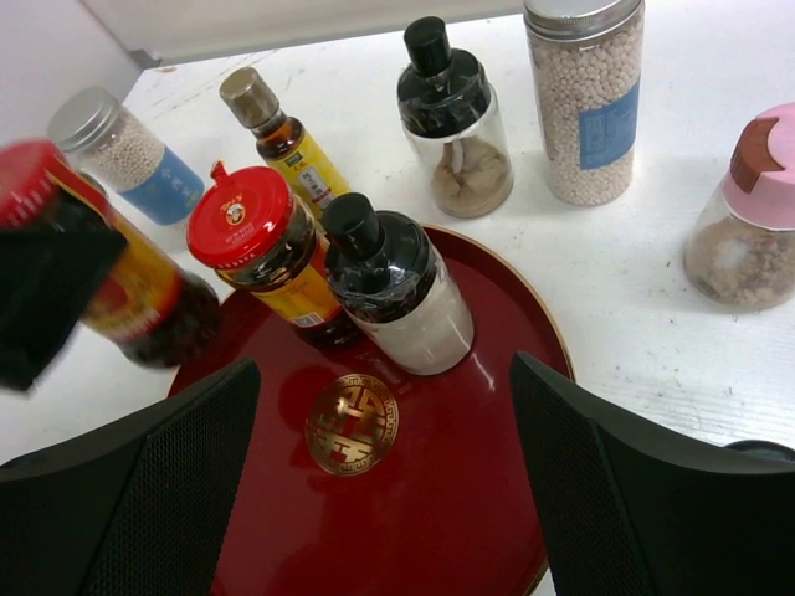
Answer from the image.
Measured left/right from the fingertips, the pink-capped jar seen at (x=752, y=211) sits 170 millimeters right.
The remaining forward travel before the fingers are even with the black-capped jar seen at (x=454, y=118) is 198 millimeters.
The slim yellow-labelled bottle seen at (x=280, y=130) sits 236 millimeters from the gripper's fingertips.
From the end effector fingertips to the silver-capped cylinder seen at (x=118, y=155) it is 343 millimeters.
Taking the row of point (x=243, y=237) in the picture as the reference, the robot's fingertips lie below it.
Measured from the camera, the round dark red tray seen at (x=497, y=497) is 284 millimeters away.
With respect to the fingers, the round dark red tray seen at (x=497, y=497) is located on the right.
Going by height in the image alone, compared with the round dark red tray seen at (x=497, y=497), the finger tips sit higher.
